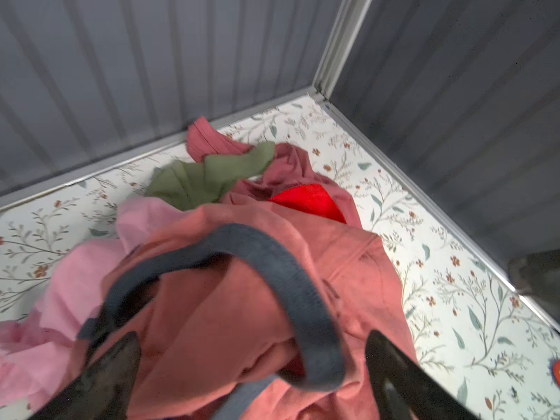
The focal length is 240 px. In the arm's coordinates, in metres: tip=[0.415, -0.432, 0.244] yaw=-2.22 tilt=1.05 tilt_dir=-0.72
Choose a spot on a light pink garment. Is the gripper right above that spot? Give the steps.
Light pink garment: at (31, 344)
Spot straight below the gripper: (246, 348)
Offset right in the image ≈ -0.182 m
Offset up in the image ≈ 0.014 m
Image right, in the arm's axes = (cos(yaw), sin(yaw)) = (cos(-2.22), sin(-2.22)) = (-0.605, -0.797)
Image up, in the arm's axes = (-sin(yaw), cos(yaw)) = (0.797, -0.605)
Move = offset right × image right + offset up × image up = -0.182 × (-0.605, -0.797) + 0.014 × (0.797, -0.605) = (0.121, 0.137) m
New position = tip + move = (0.415, -0.432) + (0.121, 0.137) = (0.536, -0.295) m
Length of the move = √(0.121² + 0.137²) = 0.183 m
Lined up (within 0.02 m)? 0.183 ≥ 0.02, so no
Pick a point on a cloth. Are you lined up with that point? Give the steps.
Cloth: at (189, 186)
Spot straight below the gripper: (246, 348)
Offset right in the image ≈ -0.067 m
Offset up in the image ≈ 0.219 m
Image right, in the arm's axes = (cos(yaw), sin(yaw)) = (cos(-2.22), sin(-2.22)) = (-0.605, -0.797)
Image up, in the arm's axes = (-sin(yaw), cos(yaw)) = (0.797, -0.605)
Move = offset right × image right + offset up × image up = -0.067 × (-0.605, -0.797) + 0.219 × (0.797, -0.605) = (0.215, -0.079) m
New position = tip + move = (0.415, -0.432) + (0.215, -0.079) = (0.630, -0.511) m
Length of the move = √(0.215² + (-0.079)²) = 0.229 m
Lined up (within 0.02 m)? 0.229 ≥ 0.02, so no
